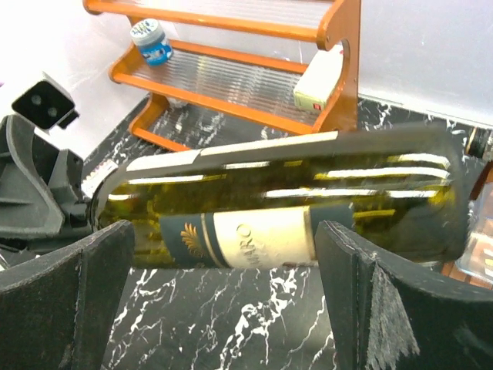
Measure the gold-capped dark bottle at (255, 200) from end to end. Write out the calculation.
Real size: about 19.4 cm
Edge pixels: (93, 207), (466, 192)
Size in pixels = sqrt((466 - 93)^2 + (207 - 192)^2) = 373 px
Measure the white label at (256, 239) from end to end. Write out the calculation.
Real size: about 4.7 cm
Edge pixels: (218, 242), (312, 235)
Size in pixels = sqrt((312 - 218)^2 + (242 - 235)^2) = 94 px
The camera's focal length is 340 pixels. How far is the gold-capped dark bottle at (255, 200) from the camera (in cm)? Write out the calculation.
Depth = focal length * real size / size in pixels = 340 * 19.4 / 373 = 17.7 cm
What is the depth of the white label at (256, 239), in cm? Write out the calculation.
Depth = focal length * real size / size in pixels = 340 * 4.7 / 94 = 17.0 cm
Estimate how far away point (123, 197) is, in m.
0.192
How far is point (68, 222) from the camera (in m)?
0.228
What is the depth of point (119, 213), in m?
0.193
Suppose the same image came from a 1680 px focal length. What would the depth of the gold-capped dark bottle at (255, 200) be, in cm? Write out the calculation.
Depth = focal length * real size / size in pixels = 1680 * 19.4 / 373 = 87.4 cm
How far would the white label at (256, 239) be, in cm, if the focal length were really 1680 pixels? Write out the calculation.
Depth = focal length * real size / size in pixels = 1680 * 4.7 / 94 = 84.0 cm
